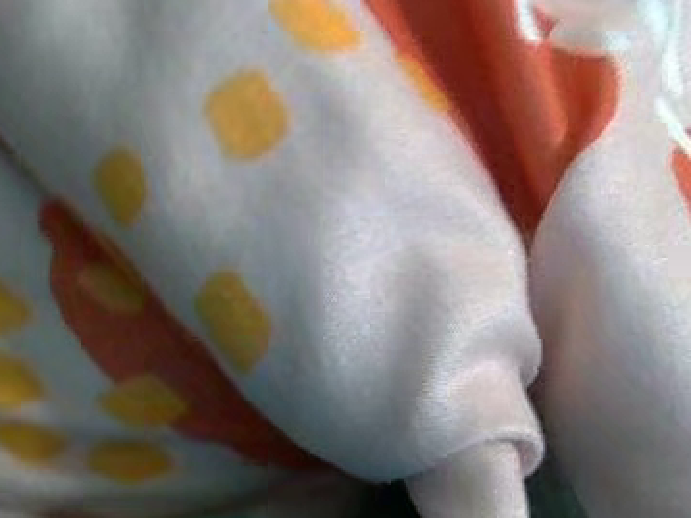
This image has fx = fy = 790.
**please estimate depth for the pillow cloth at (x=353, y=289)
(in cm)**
6.7

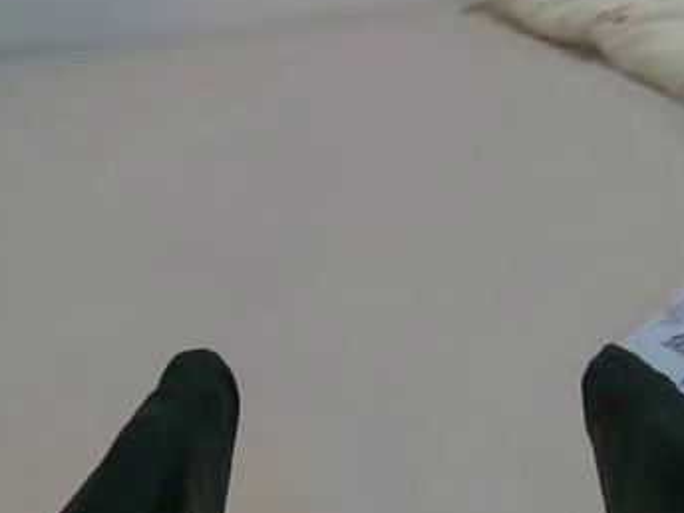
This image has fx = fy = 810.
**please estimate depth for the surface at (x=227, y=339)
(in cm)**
39.5

